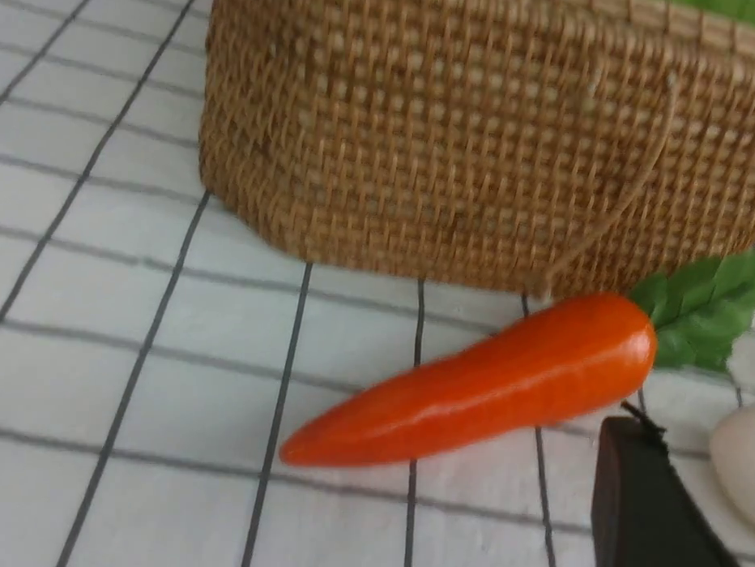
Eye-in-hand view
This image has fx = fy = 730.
Edge to edge, the carrot spans 32 mm.
The distance from the camera to the white vegetable is 269 mm.
The maximum extent of the carrot is roughly 138 mm.
